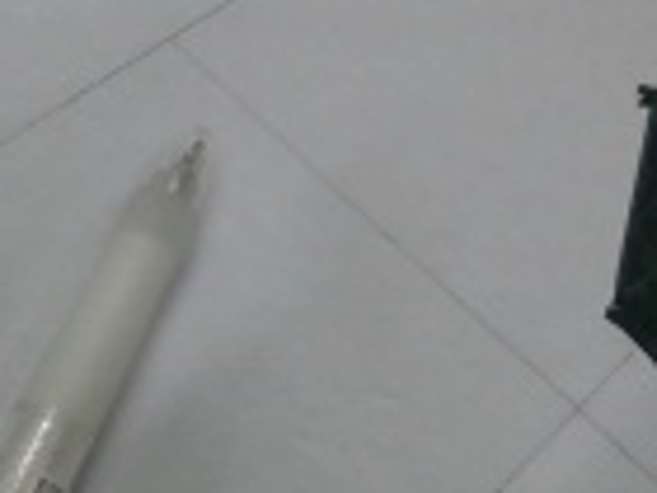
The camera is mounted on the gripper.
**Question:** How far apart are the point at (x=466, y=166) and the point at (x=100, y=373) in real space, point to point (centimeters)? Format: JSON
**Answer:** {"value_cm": 7.2}

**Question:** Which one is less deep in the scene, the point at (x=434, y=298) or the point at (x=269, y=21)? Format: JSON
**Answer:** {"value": "point at (x=434, y=298)"}

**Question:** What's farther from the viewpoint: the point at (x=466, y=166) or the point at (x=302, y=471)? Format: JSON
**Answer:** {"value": "point at (x=466, y=166)"}

